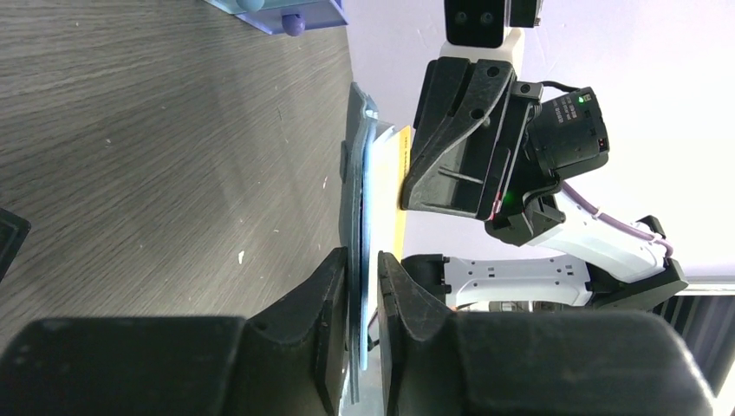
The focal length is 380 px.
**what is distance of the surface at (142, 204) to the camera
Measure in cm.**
I'd estimate 19.0 cm.

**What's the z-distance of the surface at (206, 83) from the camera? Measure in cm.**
I'd estimate 24.9 cm.

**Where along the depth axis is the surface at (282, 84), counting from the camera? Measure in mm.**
It's 375 mm away.

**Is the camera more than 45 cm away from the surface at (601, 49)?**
yes

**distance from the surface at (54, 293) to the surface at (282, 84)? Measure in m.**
I'd say 0.282 m.

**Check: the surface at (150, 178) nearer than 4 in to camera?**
no

